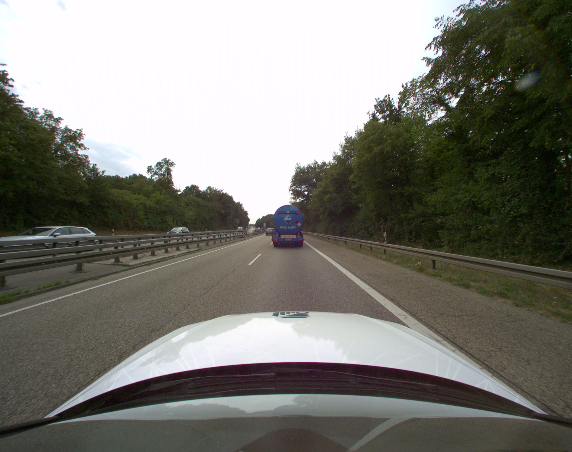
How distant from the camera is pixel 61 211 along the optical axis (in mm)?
24271

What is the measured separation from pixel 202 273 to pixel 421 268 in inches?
298

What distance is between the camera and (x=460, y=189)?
10.9 metres

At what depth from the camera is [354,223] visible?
26.1m

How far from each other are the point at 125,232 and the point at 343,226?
1280 inches

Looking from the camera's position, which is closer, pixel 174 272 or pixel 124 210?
pixel 174 272

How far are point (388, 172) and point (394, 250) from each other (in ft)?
29.6

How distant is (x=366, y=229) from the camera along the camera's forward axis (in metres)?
24.0

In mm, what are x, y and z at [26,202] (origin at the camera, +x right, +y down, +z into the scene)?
(-25420, -2244, 22103)

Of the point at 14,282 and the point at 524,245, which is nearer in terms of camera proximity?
the point at 14,282

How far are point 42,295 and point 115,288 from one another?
139cm

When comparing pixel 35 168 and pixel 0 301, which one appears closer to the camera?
pixel 0 301

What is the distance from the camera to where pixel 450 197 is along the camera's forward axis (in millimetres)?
11448

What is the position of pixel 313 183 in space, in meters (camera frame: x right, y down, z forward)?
(7.43, -11.25, 59.87)

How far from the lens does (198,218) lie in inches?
2403

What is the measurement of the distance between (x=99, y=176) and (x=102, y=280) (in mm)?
28948

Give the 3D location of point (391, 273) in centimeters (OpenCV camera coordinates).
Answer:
(341, 152, 714)

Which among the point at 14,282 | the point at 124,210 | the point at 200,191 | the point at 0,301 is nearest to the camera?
the point at 0,301

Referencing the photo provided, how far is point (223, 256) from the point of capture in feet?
42.1

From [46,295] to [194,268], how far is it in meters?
4.07

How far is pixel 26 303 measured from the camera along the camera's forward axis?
462 centimetres

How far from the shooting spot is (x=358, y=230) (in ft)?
82.5

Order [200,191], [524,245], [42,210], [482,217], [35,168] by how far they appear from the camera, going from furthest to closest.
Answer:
[200,191]
[42,210]
[35,168]
[482,217]
[524,245]
